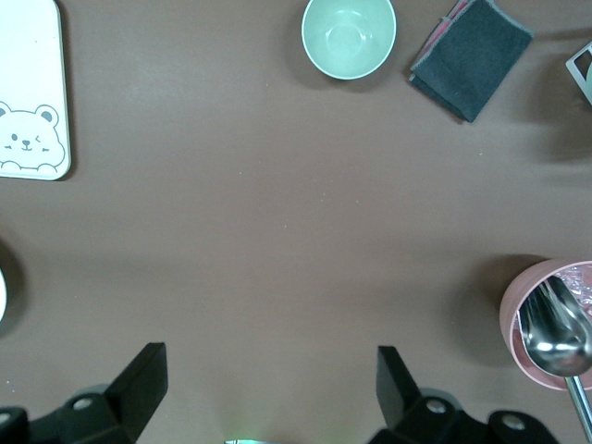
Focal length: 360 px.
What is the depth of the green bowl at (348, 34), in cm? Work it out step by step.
Real span ≈ 11.7 cm
Opposite edges: (302, 39), (394, 39)
Span in pixels = 394 - 302 = 92 px
Distance from the camera = focal length × real span / span in pixels = 360 × 11.7 / 92 = 45.8 cm
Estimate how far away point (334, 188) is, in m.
0.542
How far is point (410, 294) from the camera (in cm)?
57.4
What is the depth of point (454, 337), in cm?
58.7
